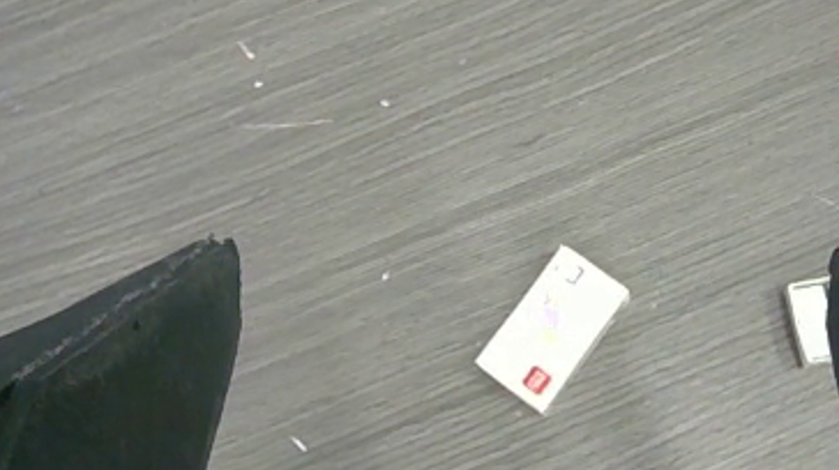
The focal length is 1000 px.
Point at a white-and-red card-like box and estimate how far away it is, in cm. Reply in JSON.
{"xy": [545, 339], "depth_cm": 36.0}
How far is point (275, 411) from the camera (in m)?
0.374
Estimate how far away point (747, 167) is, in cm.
39.4
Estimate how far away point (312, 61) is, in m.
0.423
